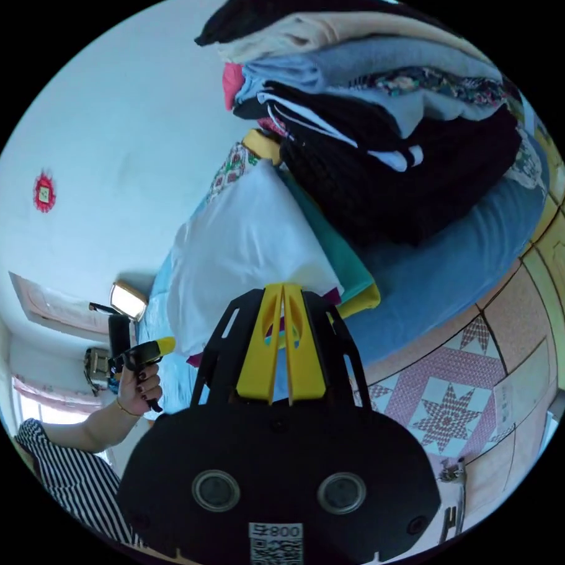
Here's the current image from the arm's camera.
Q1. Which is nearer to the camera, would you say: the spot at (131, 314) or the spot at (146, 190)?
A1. Looking at the spot at (131, 314) and the spot at (146, 190), the camera sits closer to the spot at (146, 190).

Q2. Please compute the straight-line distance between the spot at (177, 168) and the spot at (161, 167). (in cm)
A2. The actual distance between the spot at (177, 168) and the spot at (161, 167) is close to 10.7 centimetres.

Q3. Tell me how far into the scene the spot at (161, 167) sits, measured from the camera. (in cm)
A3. In this image, the depth of the spot at (161, 167) is roughly 79.0 centimetres.

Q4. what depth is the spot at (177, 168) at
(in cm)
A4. The camera is separated from the spot at (177, 168) by 84.4 centimetres.

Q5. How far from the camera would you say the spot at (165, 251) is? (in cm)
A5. From where the picture was taken, the spot at (165, 251) is about 129.7 centimetres away.

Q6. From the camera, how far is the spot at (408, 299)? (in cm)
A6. The z-distance from the camera to the spot at (408, 299) is 24.3 centimetres.

